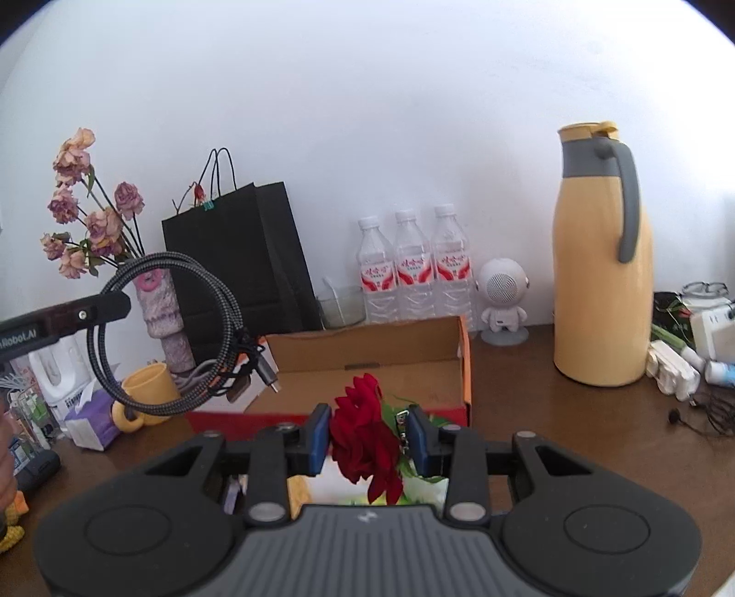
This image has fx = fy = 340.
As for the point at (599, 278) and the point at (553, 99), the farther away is the point at (553, 99).
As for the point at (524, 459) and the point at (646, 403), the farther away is the point at (646, 403).
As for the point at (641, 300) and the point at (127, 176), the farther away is the point at (127, 176).
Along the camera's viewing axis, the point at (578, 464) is 2.7 in out.
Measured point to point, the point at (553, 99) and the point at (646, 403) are 19.3 in apart.
